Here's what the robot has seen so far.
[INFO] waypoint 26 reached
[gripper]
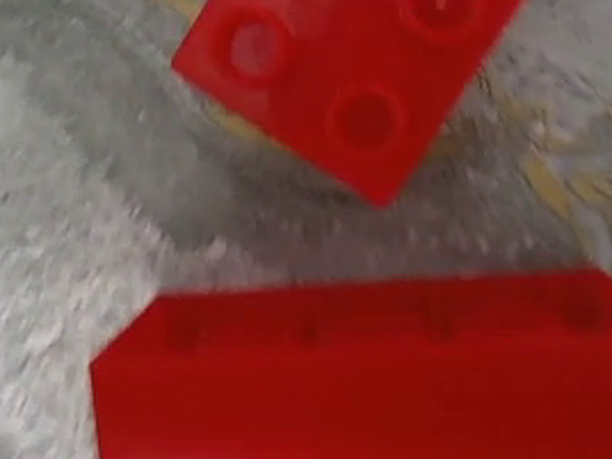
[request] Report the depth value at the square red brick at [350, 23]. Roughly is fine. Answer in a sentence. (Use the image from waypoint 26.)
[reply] I'd say 103 mm.
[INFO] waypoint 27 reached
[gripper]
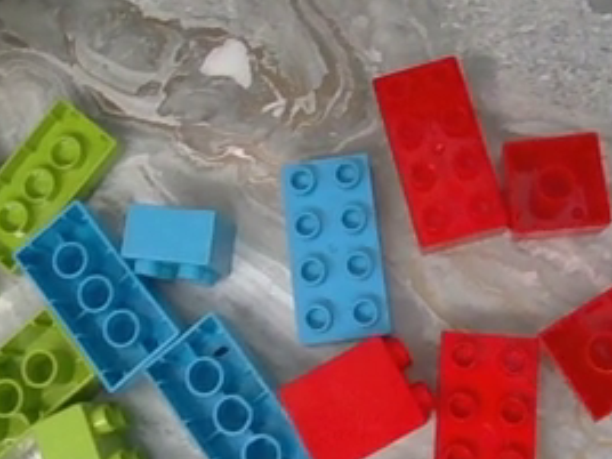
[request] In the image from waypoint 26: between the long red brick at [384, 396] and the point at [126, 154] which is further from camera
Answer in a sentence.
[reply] The point at [126, 154] is further.
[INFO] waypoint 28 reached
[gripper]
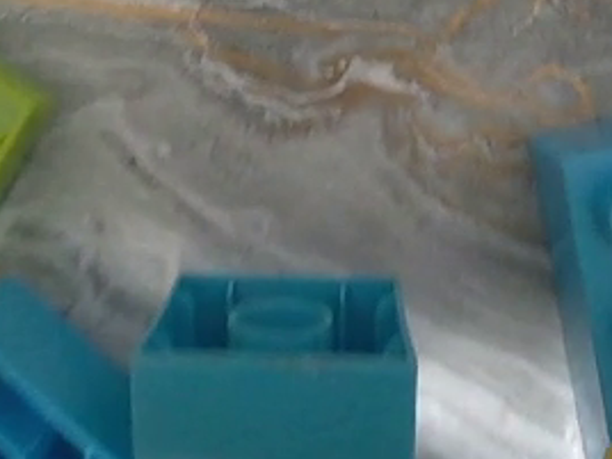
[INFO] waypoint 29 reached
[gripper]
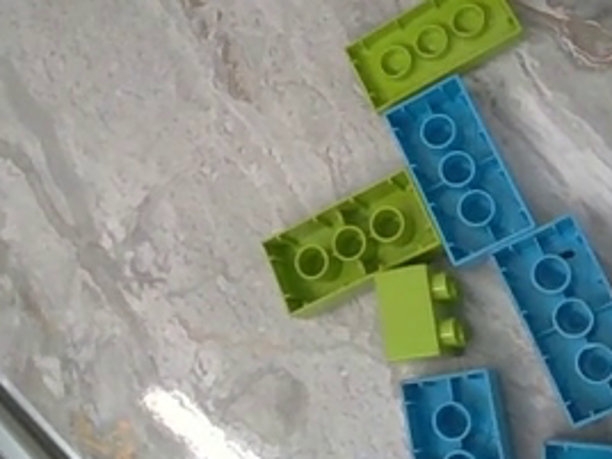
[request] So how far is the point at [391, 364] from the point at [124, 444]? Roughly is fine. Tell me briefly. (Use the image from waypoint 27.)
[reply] approx 101 mm
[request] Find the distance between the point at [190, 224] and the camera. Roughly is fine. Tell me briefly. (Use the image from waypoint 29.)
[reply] About 383 mm from the camera.
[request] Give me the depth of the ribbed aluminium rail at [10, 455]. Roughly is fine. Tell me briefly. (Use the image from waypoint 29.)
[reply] 400 mm or so.
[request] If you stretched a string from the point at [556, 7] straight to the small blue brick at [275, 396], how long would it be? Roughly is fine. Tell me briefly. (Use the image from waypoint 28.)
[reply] Approximately 64 mm.
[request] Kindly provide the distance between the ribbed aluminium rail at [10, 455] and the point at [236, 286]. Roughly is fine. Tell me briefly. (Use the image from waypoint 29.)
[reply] Just about 131 mm.
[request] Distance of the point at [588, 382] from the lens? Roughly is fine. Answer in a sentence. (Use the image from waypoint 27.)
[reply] The depth is 289 mm.
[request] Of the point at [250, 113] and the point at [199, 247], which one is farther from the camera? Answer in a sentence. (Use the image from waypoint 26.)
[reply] It's the point at [199, 247].
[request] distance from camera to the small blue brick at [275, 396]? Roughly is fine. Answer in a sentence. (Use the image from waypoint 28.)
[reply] I'd estimate 100 mm.
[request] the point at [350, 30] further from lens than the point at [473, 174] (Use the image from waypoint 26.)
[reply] no
